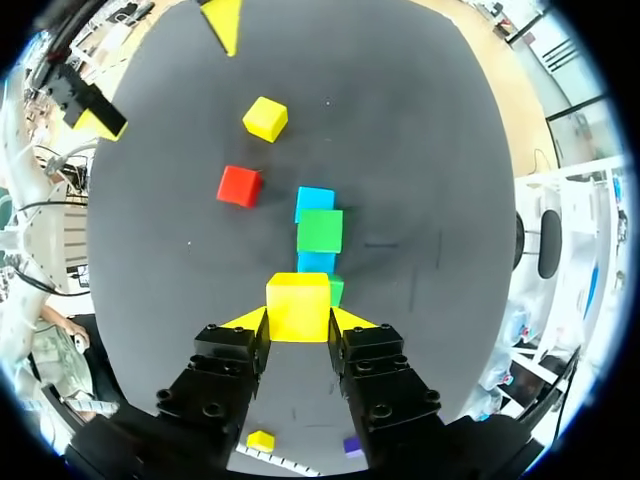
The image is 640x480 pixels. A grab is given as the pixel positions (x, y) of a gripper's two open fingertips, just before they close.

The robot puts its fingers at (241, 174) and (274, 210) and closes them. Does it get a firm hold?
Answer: No

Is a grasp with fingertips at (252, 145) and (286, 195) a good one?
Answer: No

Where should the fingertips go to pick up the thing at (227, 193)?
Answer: [[218, 183], [269, 195]]

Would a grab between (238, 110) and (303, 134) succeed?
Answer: Yes

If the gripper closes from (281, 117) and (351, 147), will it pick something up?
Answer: No

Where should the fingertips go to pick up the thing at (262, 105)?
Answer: [[230, 128], [306, 120]]

